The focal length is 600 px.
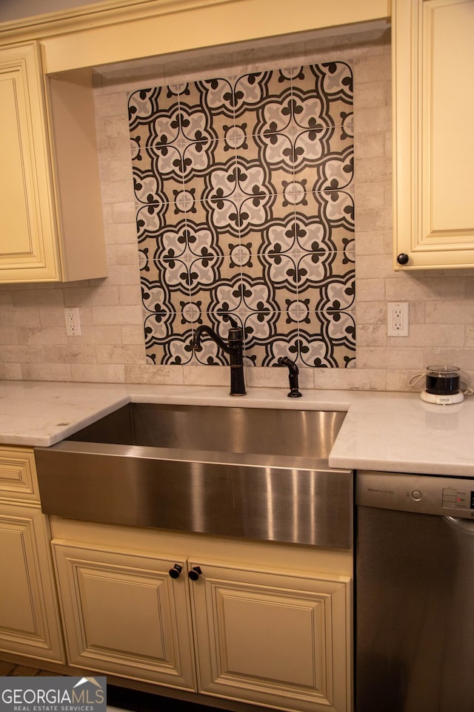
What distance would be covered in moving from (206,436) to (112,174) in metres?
1.12

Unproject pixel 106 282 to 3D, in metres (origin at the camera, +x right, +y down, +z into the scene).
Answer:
(-0.55, -0.31, 2.49)

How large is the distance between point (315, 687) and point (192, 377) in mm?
1197

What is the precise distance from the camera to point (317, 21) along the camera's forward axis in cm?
182

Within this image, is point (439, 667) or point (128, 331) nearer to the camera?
point (439, 667)

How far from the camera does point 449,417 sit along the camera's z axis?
183 cm

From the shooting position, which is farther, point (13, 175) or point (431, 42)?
point (13, 175)

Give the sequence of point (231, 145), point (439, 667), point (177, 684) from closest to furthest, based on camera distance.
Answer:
point (439, 667)
point (177, 684)
point (231, 145)

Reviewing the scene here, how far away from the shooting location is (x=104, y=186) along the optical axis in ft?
7.95

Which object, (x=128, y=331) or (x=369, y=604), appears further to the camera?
(x=128, y=331)

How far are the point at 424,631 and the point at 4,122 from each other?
214 cm

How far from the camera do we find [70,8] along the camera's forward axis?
217 centimetres

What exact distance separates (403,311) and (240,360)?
622mm

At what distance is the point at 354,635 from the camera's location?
1.67 meters

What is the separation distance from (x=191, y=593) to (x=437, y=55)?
172cm

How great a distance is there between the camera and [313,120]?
2.11 metres

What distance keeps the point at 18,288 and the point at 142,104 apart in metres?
0.95

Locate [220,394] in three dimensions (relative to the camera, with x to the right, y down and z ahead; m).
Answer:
(-0.06, 0.15, 2.28)

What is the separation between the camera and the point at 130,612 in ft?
6.17

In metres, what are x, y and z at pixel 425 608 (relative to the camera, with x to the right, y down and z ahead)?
(0.50, 0.66, 1.56)

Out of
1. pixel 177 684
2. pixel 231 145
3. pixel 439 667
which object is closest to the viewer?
pixel 439 667

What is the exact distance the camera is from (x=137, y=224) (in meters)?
2.40

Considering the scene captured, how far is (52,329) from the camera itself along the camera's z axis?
260 cm
